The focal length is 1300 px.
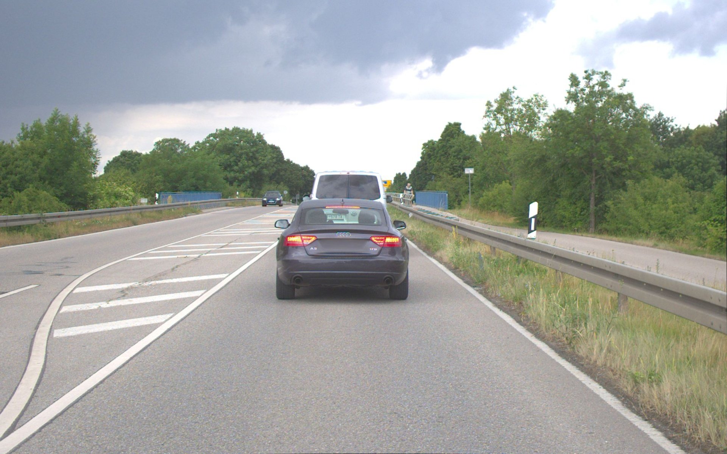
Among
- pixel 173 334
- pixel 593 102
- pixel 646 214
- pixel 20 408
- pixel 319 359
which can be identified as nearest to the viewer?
pixel 20 408

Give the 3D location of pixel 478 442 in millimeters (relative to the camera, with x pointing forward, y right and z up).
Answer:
(7879, 715, -1330)

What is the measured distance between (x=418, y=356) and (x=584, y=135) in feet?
116

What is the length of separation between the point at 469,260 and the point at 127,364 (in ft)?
44.3

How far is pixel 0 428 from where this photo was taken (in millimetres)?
8194

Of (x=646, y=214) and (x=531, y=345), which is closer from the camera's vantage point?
(x=531, y=345)

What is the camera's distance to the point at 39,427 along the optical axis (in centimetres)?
827

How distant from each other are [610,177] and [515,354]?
122 ft

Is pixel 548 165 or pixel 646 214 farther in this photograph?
pixel 548 165

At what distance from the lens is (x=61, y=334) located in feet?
44.3

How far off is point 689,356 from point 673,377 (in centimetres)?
82

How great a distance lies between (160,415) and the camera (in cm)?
883

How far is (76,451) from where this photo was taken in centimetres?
760

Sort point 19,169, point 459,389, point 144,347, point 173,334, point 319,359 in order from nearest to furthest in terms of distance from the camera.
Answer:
point 459,389 → point 319,359 → point 144,347 → point 173,334 → point 19,169

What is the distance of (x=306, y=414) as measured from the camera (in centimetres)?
880

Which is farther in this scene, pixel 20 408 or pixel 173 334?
pixel 173 334

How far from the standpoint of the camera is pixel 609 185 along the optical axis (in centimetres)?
4755

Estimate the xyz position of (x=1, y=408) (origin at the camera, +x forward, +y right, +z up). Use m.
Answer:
(8.92, -2.47, -1.27)

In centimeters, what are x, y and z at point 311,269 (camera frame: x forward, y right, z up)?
(1699, -64, -62)

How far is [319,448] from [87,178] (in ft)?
180

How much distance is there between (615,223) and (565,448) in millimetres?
36864

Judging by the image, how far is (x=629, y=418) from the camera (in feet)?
28.5

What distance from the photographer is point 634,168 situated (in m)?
49.6
